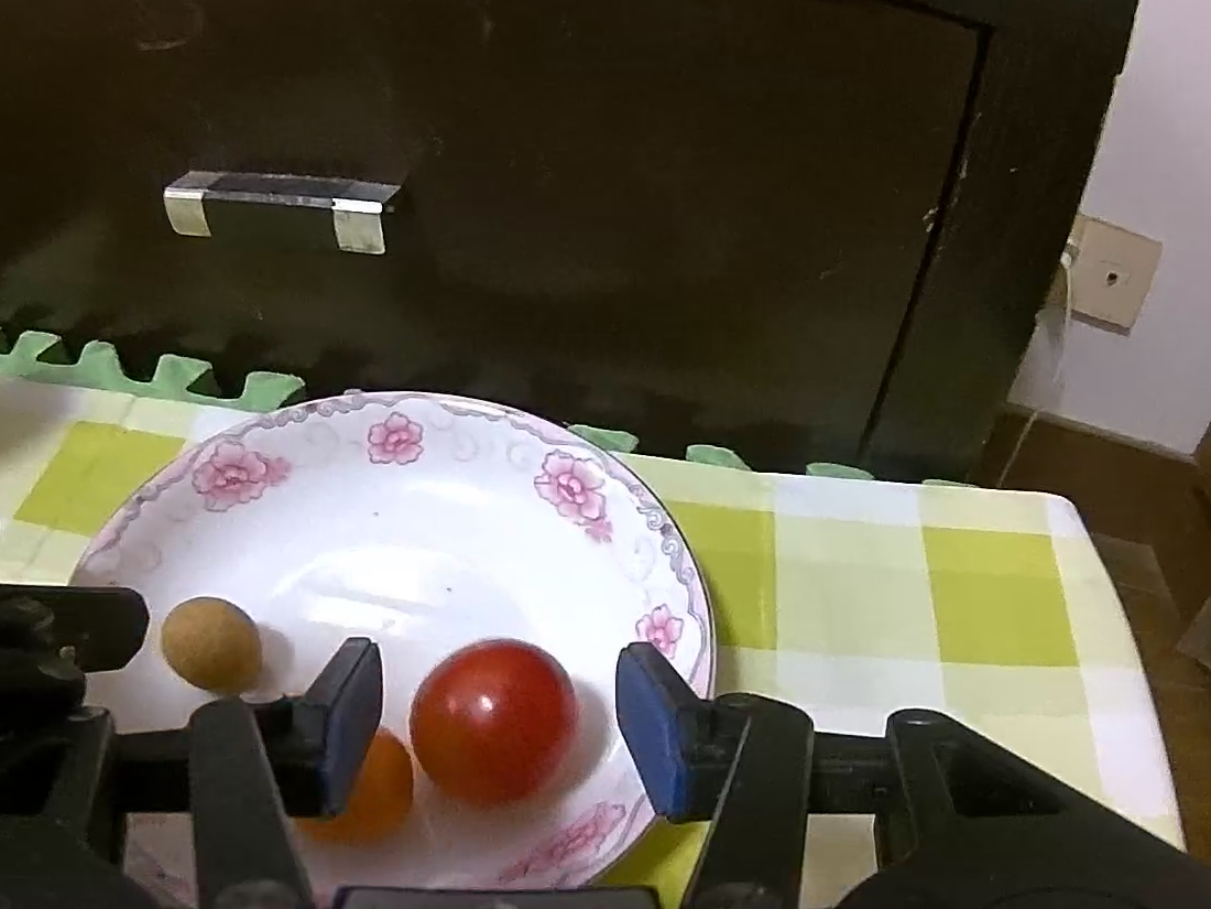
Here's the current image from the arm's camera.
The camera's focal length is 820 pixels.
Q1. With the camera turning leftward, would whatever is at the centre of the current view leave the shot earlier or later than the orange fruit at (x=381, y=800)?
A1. Earlier

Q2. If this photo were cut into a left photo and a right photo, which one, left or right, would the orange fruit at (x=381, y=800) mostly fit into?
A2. Left

